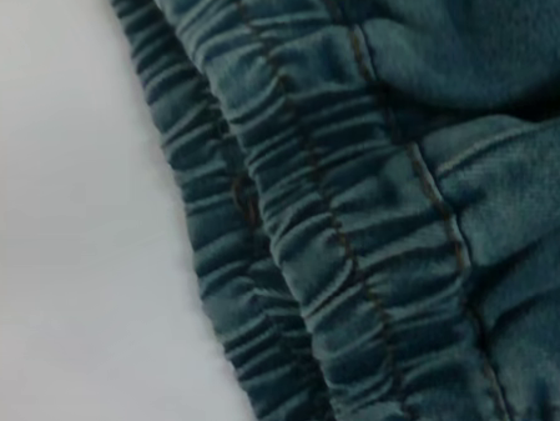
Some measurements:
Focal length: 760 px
the gathered elastic at x=329, y=234 distance from lens:
18.4 centimeters
Euclidean the point at x=277, y=216–the gathered elastic at x=329, y=234:
1.4 centimeters
the point at x=277, y=216 depth (from camera):
18.9 centimeters
the point at x=467, y=71 range from camera:
19.2 centimeters
Euclidean distance the point at x=319, y=170 to the point at x=464, y=242:
3.8 centimeters
the point at x=297, y=350 z distance from camera:
19.4 centimeters
camera depth of the point at x=319, y=170:
18.9 centimeters
